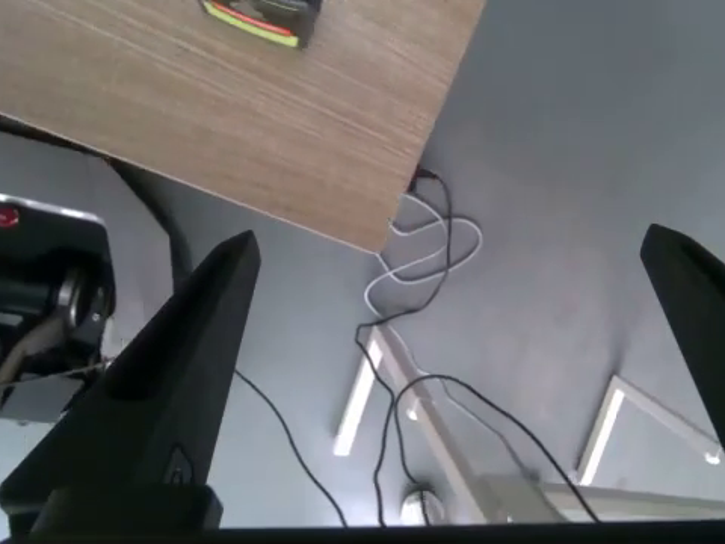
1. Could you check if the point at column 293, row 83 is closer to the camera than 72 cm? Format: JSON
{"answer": true}
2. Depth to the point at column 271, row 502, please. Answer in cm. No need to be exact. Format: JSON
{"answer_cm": 124}
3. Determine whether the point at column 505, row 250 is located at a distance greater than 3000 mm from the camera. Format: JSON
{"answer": false}
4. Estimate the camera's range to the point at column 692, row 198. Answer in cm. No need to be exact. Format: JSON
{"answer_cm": 131}
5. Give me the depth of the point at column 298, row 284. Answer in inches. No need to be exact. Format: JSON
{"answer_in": 45}
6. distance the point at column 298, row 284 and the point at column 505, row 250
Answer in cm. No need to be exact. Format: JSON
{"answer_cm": 52}
